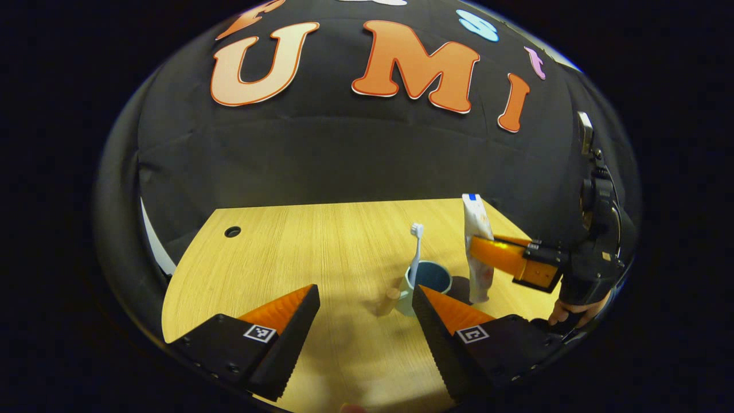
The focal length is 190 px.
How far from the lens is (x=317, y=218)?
532mm

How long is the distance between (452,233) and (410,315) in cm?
32.9

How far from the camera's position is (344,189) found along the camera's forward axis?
56.6 centimetres

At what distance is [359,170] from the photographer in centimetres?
53.3

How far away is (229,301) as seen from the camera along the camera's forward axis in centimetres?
25.1

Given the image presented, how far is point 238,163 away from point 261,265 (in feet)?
1.12

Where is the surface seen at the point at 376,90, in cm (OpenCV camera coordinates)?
(2.5, -35.0, 38.2)

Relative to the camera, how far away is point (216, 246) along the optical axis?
37.0cm

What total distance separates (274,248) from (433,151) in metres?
0.57

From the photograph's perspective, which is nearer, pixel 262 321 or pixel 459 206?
pixel 262 321

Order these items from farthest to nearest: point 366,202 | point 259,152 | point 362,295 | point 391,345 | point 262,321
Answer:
point 366,202 > point 259,152 > point 362,295 > point 391,345 > point 262,321

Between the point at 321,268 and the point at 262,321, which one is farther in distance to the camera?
the point at 321,268

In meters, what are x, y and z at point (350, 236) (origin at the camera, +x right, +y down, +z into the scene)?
(-0.045, 0.084, 0.482)

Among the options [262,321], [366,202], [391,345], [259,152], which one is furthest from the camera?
[366,202]

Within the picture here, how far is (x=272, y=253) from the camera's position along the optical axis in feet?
1.30

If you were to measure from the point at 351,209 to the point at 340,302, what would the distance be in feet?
1.14

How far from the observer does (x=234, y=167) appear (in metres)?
0.43

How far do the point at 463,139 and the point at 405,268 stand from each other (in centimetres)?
50.9

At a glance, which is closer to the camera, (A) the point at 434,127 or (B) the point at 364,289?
(B) the point at 364,289

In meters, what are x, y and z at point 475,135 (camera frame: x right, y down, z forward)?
(0.391, -0.297, 0.518)

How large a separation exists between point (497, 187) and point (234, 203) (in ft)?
3.63

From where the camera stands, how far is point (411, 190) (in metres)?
0.62

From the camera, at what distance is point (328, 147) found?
1.532 ft
